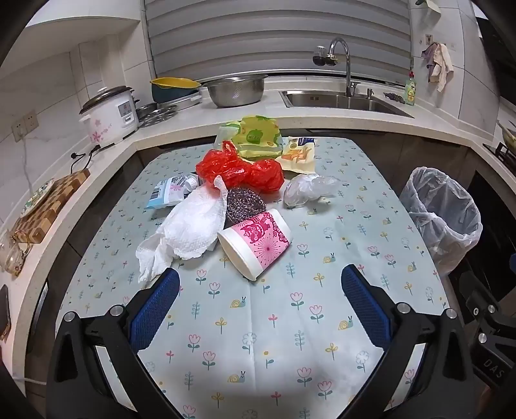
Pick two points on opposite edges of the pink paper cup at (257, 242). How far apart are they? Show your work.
Physical size: about 6.6 cm
Edges: (244, 220), (271, 263)
Size in the image = sqrt((271 - 244)^2 + (263 - 220)^2) = 51 px
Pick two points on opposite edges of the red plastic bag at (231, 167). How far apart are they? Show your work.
Physical size: about 14.2 cm
Edges: (205, 156), (280, 188)
Size in the image = sqrt((280 - 205)^2 + (188 - 156)^2) = 82 px
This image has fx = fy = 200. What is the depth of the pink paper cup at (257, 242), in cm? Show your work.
Distance = focal length * physical size / size in the image = 200 * 6.6 / 51 = 25.9 cm
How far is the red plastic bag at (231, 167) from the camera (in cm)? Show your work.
Distance = focal length * physical size / size in the image = 200 * 14.2 / 82 = 34.6 cm
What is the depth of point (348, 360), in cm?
15.6
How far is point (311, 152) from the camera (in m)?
0.391
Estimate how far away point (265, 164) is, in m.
0.315
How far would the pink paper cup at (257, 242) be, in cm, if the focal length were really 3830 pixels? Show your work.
Distance = focal length * physical size / size in the image = 3830 * 6.6 / 51 = 495.6 cm
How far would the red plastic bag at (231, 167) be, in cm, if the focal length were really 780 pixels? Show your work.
Distance = focal length * physical size / size in the image = 780 * 14.2 / 82 = 135.1 cm
